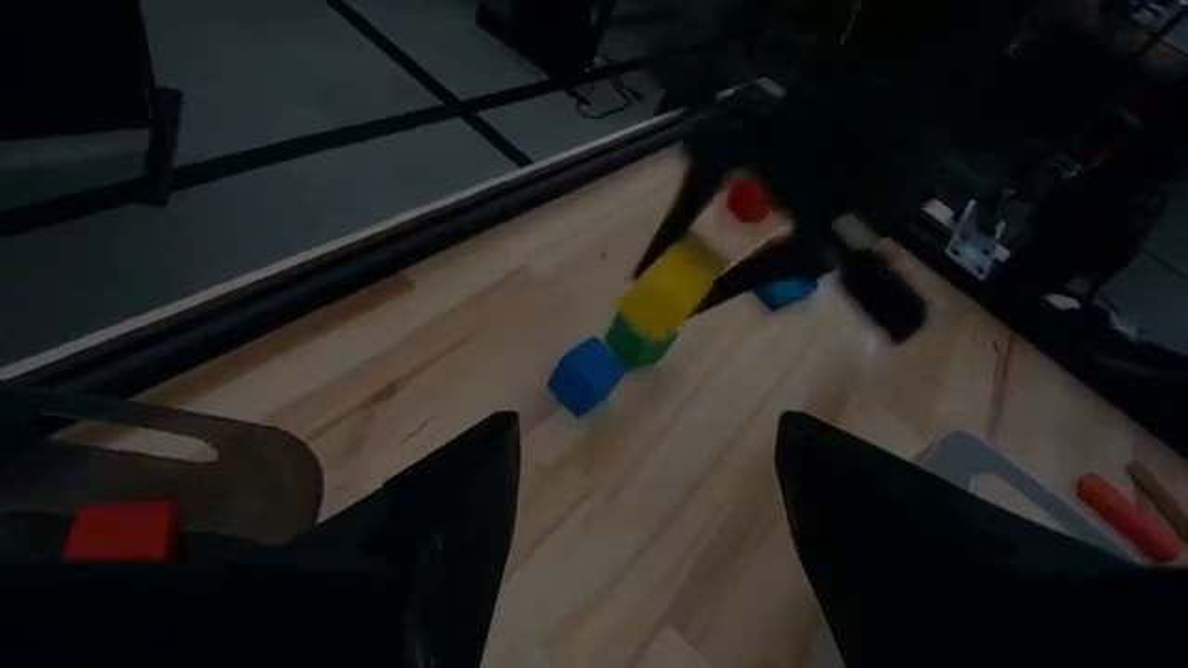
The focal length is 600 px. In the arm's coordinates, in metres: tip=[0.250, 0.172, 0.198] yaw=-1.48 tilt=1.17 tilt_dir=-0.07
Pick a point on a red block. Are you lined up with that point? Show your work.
Red block: pixel (119, 531)
Where the gripper would land if lowered straight down: below the image
Gap right in the image ≈ -0.128 m
Gap up in the image ≈ 0.035 m
Image right, in the arm's axes = (cos(yaw), sin(yaw)) = (cos(-1.48), sin(-1.48)) = (0.091, -0.996)
Image up, in the arm's axes = (-sin(yaw), cos(yaw)) = (0.996, 0.091)
Move = gap right × image right + gap up × image up = -0.128 × (0.091, -0.996) + 0.035 × (0.996, 0.091) = (0.023, 0.131) m
New position = tip + move = (0.250, 0.172) + (0.023, 0.131) = (0.273, 0.303) m
Distance to move = √(0.023² + 0.131²) = 0.133 m
Lined up (within 0.02 m)? 0.133 ≥ 0.02, so no
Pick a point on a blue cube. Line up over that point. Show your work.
Blue cube: pixel (585, 377)
Where the gripper would land if lowered straight down: below the image
Gap right in the image ≈ 0.042 m
Gap up in the image ≈ 0.164 m
Image right, in the arm's axes = (cos(yaw), sin(yaw)) = (cos(-1.48), sin(-1.48)) = (0.091, -0.996)
Image up, in the arm's axes = (-sin(yaw), cos(yaw)) = (0.996, 0.091)
Move = gap right × image right + gap up × image up = 0.042 × (0.091, -0.996) + 0.164 × (0.996, 0.091) = (0.167, -0.027) m
New position = tip + move = (0.250, 0.172) + (0.167, -0.027) = (0.417, 0.145) m
Distance to move = √(0.167² + (-0.027)²) = 0.169 m
Lined up before moving (within 0.02 m)? 0.169 ≥ 0.02, so no
